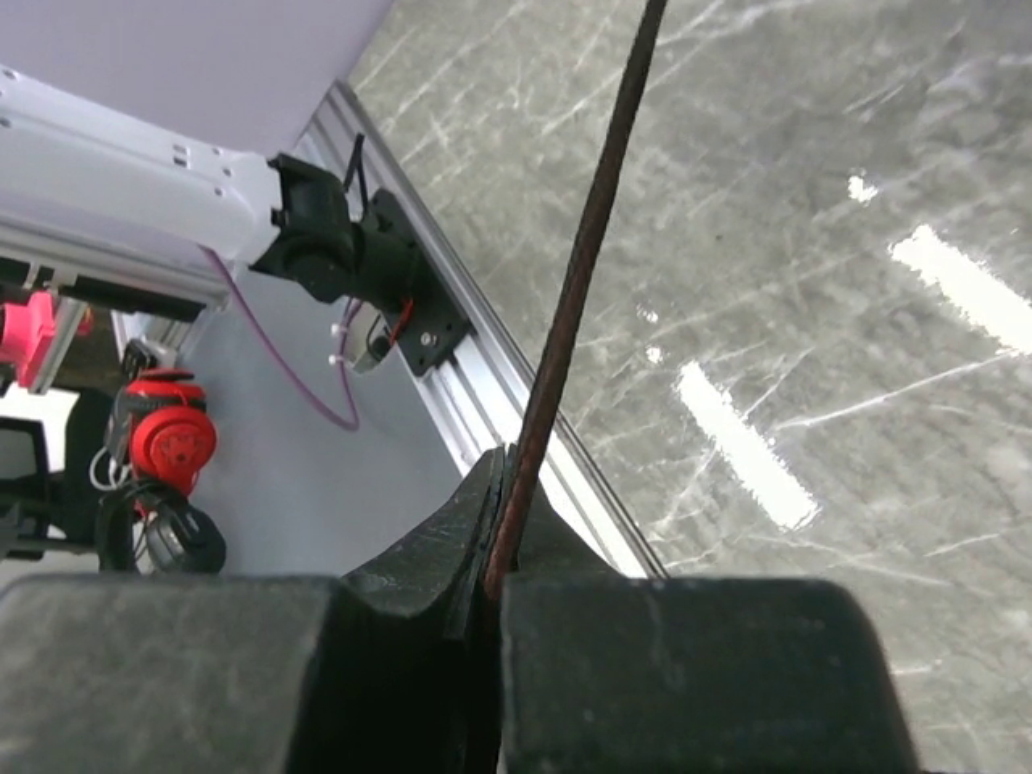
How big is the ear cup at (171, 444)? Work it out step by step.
Physical size ≈ 8.7 cm
Opposite edges: (156, 478), (190, 406)
Size in pixels = sqrt((190 - 156)^2 + (478 - 406)^2) = 80 px
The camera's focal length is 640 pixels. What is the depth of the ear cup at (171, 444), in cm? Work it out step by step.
Depth = focal length * physical size / size in pixels = 640 * 8.7 / 80 = 69.6 cm
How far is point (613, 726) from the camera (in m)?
0.03
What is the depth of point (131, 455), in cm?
72.9
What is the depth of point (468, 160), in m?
0.55
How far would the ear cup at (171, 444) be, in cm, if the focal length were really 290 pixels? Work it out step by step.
Depth = focal length * physical size / size in pixels = 290 * 8.7 / 80 = 31.5 cm
